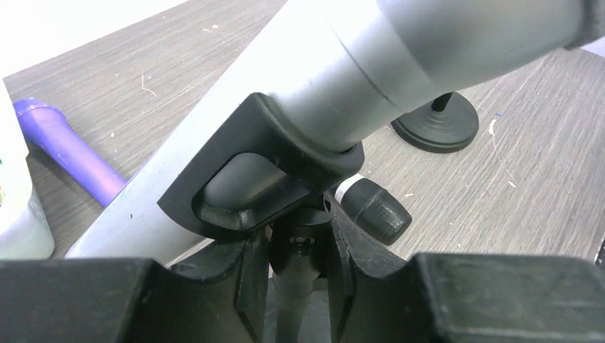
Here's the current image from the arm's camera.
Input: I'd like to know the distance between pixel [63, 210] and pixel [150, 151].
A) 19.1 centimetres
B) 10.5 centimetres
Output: B)
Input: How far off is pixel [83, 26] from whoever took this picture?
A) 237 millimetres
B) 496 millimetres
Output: B)
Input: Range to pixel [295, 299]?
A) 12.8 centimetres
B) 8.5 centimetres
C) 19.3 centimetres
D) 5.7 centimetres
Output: A)
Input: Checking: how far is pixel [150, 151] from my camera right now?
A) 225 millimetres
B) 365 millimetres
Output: B)
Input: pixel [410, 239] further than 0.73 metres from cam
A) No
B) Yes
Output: A)
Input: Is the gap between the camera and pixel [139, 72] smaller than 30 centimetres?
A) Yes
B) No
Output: B)
